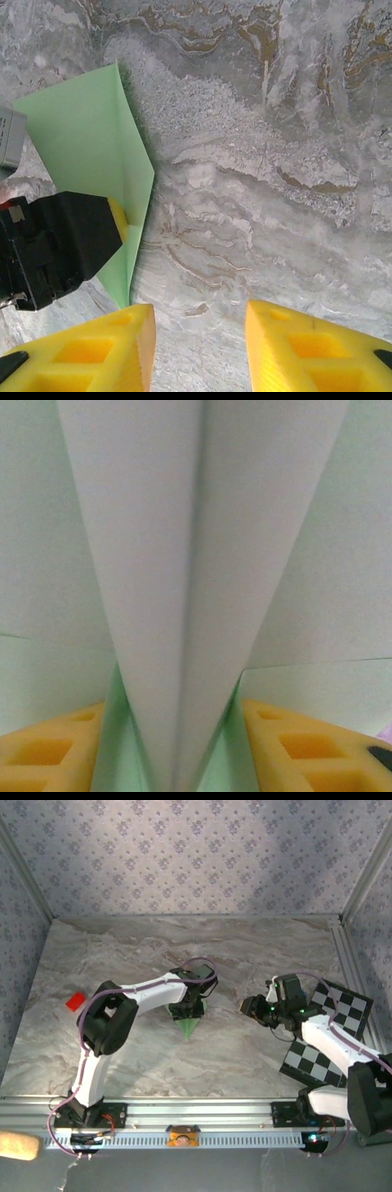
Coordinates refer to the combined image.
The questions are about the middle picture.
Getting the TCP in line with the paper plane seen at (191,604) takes 0.4 cm right and 3.7 cm up.
